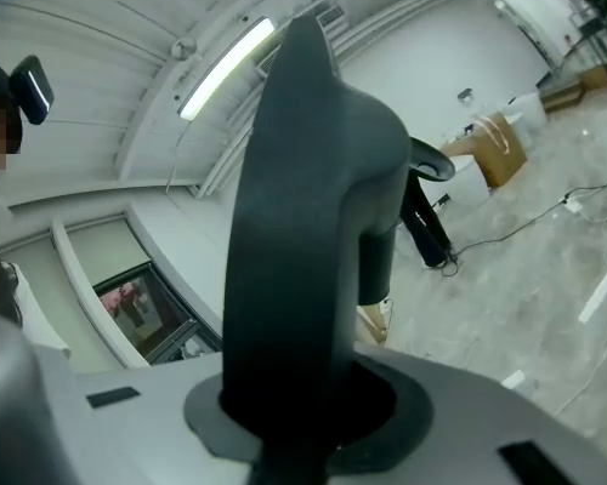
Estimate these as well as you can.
Q: What's the range from the camera to the spot at pixel (442, 102)?
A) 3.72 m
B) 1.76 m
C) 2.56 m
A: B
Q: What's the depth to the spot at pixel (434, 123)?
A) 0.92 m
B) 3.86 m
C) 1.88 m
D) 7.89 m
A: C
Q: From the camera, how far is the spot at pixel (454, 302)?
A) 0.55 m
B) 0.95 m
A: B
Q: farther from camera: the spot at pixel (189, 103) or the spot at pixel (475, 313)?
A) the spot at pixel (475, 313)
B) the spot at pixel (189, 103)
A: B
Q: Work out how far the spot at pixel (166, 167) is from the camera's viewpoint.
A) 1.97 m
B) 3.98 m
C) 0.98 m
A: A
Q: How far from the camera would you say the spot at pixel (430, 142) is?
A) 1.97 m
B) 0.66 m
C) 1.14 m
D) 3.39 m
A: A
